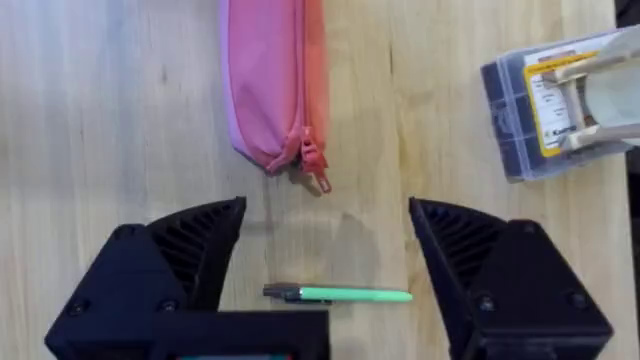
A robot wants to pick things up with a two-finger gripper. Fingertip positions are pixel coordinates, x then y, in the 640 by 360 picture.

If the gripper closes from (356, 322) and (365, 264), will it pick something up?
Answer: Yes

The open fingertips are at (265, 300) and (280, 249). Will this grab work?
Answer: No

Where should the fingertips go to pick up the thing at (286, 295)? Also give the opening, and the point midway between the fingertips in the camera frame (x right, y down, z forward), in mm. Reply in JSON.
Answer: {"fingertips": [[341, 320], [342, 269]], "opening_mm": 48, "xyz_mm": [16, 114, 346]}

